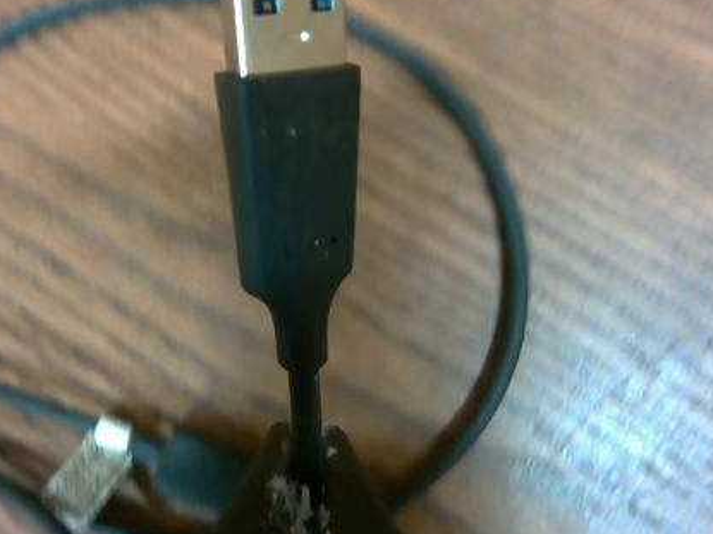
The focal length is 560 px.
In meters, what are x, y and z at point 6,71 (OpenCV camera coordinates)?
(-0.085, -0.048, 0.128)

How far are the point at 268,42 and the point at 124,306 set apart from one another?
72mm

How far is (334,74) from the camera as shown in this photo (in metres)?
0.075

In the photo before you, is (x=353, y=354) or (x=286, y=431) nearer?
(x=286, y=431)

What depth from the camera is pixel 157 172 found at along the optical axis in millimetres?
122

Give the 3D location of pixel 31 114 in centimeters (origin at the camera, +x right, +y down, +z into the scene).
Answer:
(-7.7, -3.6, 12.6)

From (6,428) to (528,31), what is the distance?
142 mm

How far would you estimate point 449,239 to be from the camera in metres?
0.116

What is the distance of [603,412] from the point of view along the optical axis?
10.9cm

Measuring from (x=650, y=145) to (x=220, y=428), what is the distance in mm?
104

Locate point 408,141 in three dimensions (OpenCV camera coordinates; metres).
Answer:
(0.011, -0.027, 0.119)

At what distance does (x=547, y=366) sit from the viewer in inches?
4.37

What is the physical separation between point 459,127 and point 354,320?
0.046 meters

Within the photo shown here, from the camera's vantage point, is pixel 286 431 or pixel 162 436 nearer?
pixel 286 431

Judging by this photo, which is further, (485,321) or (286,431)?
(485,321)

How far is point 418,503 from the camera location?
4.29 inches

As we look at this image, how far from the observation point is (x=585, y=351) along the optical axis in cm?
11.1

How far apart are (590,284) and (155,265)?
0.090m

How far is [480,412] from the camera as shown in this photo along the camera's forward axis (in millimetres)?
109

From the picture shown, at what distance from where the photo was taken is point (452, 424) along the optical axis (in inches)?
4.35

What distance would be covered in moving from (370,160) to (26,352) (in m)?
0.086
